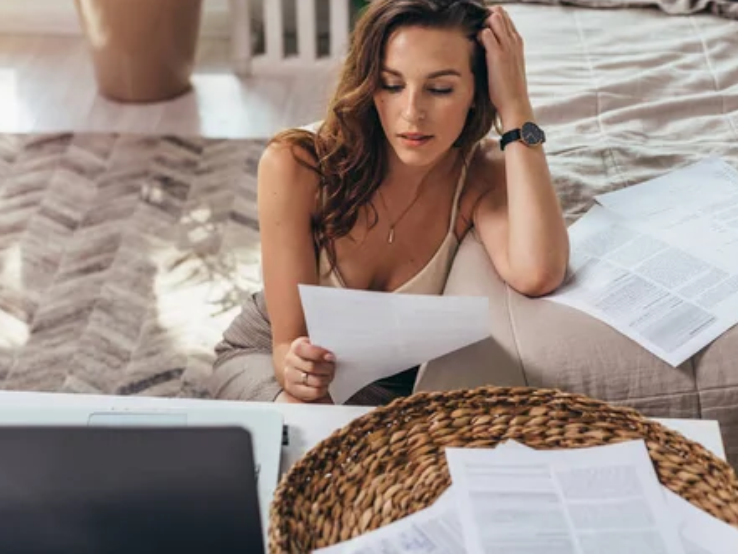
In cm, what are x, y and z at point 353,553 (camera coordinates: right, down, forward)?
(-1, 25, 108)

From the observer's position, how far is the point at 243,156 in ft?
10.0

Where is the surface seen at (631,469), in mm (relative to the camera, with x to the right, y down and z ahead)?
(250, 183, 1163)

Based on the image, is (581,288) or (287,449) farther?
(581,288)

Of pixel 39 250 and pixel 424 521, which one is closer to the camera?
pixel 424 521

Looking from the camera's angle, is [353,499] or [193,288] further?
[193,288]

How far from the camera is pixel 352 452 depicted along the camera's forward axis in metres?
1.18

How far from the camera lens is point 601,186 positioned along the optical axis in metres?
1.82

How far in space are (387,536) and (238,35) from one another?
252cm

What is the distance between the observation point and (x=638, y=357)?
150 cm

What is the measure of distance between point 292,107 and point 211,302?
92 centimetres

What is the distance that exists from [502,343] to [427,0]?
43cm

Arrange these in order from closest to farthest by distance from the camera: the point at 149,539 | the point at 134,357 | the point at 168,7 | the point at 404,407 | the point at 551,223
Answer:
the point at 149,539 → the point at 404,407 → the point at 551,223 → the point at 134,357 → the point at 168,7

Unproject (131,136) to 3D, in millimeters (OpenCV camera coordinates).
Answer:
(-615, -364, 3146)

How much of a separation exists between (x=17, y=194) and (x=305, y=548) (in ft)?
6.60

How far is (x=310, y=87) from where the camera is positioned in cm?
340

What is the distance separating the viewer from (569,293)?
1581 millimetres

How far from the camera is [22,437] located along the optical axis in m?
0.94

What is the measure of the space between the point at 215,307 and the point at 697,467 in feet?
5.00

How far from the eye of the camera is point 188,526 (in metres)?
1.00

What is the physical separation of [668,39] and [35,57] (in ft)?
6.44

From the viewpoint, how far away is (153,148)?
3.10 m

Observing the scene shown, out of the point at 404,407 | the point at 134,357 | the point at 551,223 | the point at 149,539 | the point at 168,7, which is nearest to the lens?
the point at 149,539
